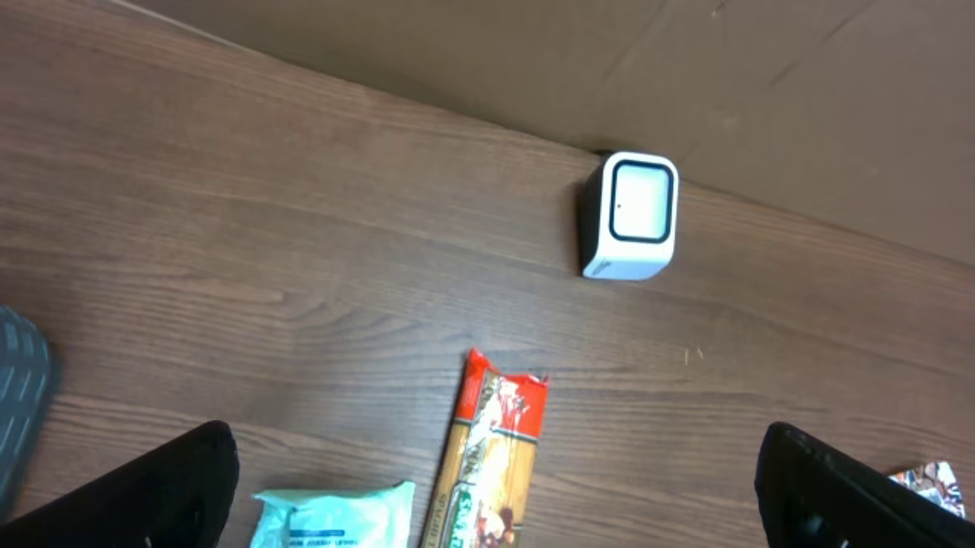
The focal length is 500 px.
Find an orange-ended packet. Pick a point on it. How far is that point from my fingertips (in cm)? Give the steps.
Where the fingertips would meet: pixel (486, 450), depth ~ 9.5 cm
Orange-ended packet: pixel (476, 518), depth ~ 42.8 cm
Forward = object depth - fingertip depth = 42.8 - 9.5 = 33.3 cm
Right of the fingertips ~ -1.2 cm
Down from the fingertips ~ 17.7 cm
Total distance = sqrt(forward**2 + right**2 + down**2) = sqrt(33.3**2 + (-1.2)**2 + 17.7**2) = 37.7 cm
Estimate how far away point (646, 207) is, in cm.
52.1
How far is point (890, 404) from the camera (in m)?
0.622
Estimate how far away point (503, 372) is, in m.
0.509
